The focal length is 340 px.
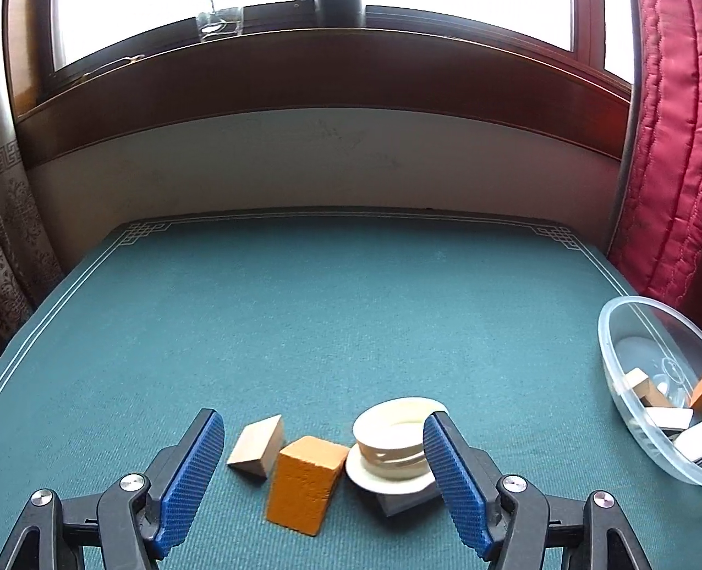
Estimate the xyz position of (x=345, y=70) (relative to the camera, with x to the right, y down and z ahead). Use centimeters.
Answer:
(-0.1, -28.3, 37.9)

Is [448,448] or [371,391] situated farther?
[371,391]

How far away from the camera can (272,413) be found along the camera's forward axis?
0.206 m

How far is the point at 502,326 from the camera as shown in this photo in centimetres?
28.5

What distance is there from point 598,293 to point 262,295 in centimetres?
39.5

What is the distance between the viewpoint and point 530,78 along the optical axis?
1.209 feet

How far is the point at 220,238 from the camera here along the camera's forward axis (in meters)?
0.419

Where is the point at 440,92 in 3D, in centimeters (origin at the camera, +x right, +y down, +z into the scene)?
(12.5, -26.3, 39.6)

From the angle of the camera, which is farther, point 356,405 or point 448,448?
point 356,405

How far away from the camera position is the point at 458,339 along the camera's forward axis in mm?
269

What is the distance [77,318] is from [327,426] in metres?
0.300

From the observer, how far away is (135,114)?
1.264 feet

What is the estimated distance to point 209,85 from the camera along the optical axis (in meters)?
0.378

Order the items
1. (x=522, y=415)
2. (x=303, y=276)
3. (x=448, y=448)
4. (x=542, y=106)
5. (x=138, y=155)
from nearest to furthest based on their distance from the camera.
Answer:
(x=448, y=448), (x=522, y=415), (x=303, y=276), (x=542, y=106), (x=138, y=155)

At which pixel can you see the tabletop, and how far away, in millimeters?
[321,326], 279 millimeters

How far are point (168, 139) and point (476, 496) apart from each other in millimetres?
536

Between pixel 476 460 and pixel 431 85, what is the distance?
1.475 ft

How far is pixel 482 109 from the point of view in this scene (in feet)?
1.333
